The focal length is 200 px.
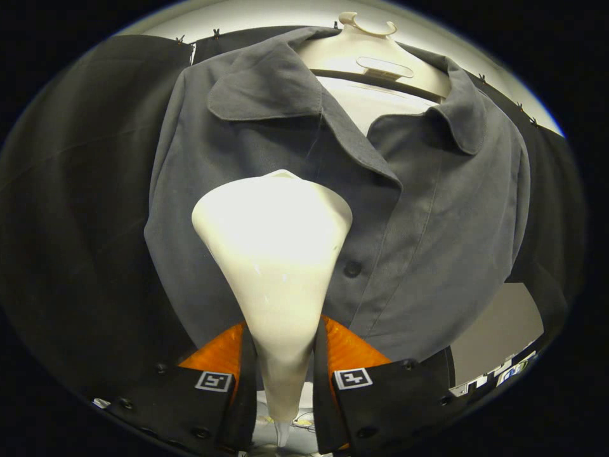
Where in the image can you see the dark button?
(352, 269)

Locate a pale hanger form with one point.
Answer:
(375, 63)

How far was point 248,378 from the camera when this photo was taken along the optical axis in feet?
0.215

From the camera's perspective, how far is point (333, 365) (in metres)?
0.078

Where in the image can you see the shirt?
[432,209]

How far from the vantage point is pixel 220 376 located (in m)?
0.060

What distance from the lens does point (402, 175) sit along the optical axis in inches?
6.75

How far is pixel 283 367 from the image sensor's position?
103mm

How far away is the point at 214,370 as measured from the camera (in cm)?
6.7

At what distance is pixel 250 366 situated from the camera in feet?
0.252

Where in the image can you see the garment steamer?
(273,253)

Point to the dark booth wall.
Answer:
(77, 222)

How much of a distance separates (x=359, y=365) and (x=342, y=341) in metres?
0.028

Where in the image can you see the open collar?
(261,95)

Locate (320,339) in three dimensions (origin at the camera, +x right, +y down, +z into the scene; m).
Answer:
(0.012, 0.077, 0.107)

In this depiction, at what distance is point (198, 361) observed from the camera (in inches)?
2.84

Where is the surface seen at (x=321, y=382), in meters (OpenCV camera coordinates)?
(0.010, 0.078, 0.065)
